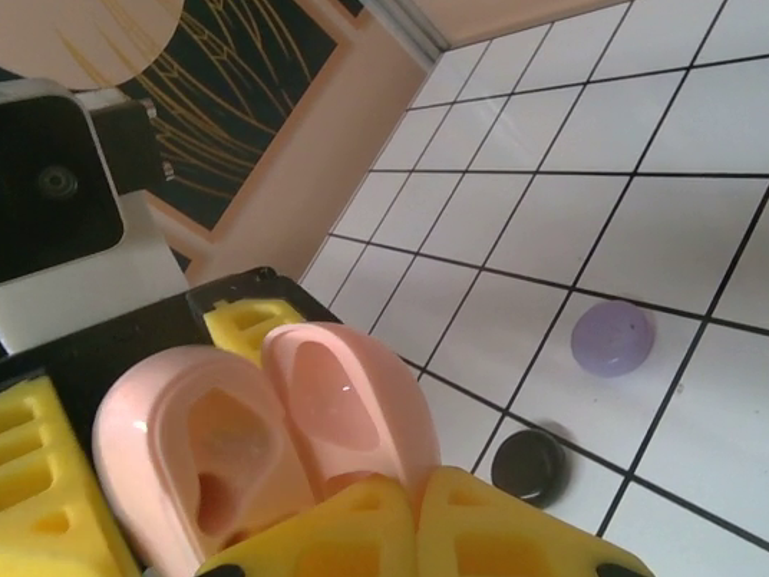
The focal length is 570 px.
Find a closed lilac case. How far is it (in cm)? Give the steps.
Pixel: (610, 339)
Opposite edges: (576, 321), (647, 357)
Size in pixels = sqrt((647 - 576)**2 + (357 - 321)**2) = 80 px
Real size ~ 4.8 cm
Depth = focal length * real size / size in pixels = 570 * 4.8 / 80 = 34.2 cm
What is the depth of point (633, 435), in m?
0.32
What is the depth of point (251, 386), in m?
0.08
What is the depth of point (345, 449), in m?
0.09
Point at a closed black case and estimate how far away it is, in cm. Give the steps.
Pixel: (530, 464)
Opposite edges: (499, 448), (567, 482)
Size in pixels = sqrt((567 - 499)**2 + (482 - 448)**2) = 76 px
Real size ~ 4.5 cm
Depth = focal length * real size / size in pixels = 570 * 4.5 / 76 = 33.8 cm
